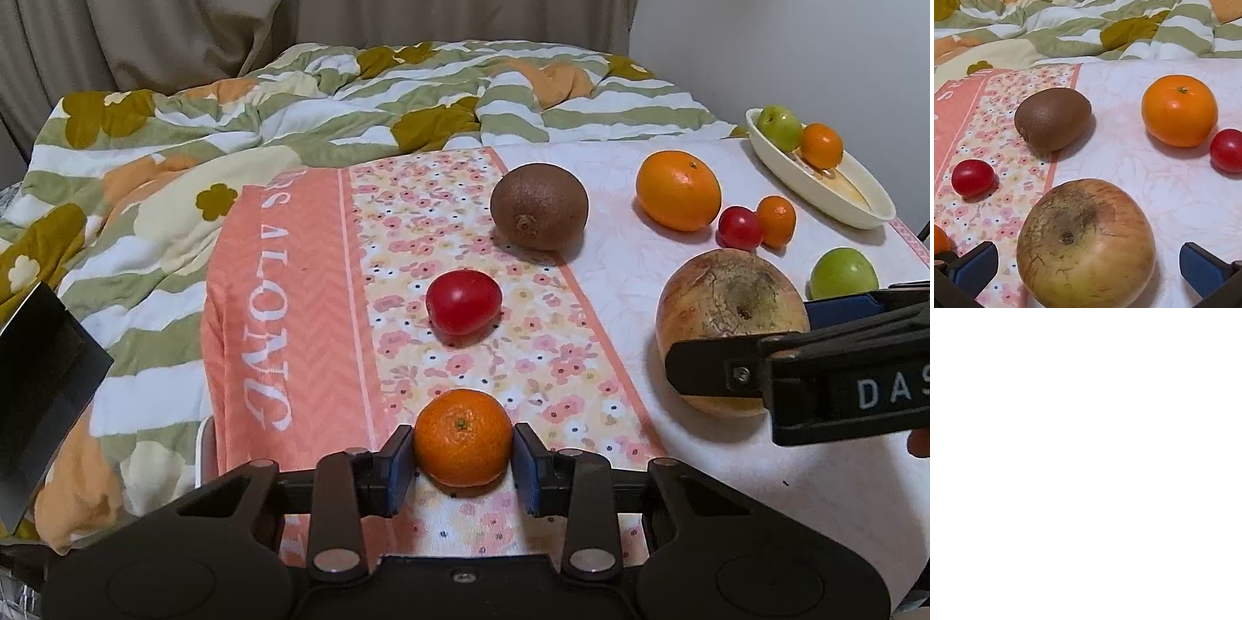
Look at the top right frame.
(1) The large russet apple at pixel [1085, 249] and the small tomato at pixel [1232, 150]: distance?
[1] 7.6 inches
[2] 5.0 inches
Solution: 2
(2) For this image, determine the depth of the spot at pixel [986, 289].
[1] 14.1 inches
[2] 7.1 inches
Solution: 2
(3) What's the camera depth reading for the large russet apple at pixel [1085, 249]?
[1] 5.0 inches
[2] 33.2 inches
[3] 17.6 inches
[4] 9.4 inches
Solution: 1
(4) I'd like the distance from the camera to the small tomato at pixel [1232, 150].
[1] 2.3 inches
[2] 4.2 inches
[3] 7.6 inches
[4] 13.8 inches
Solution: 3
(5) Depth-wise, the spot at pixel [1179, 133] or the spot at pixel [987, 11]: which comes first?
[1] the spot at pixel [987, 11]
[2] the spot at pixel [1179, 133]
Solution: 2
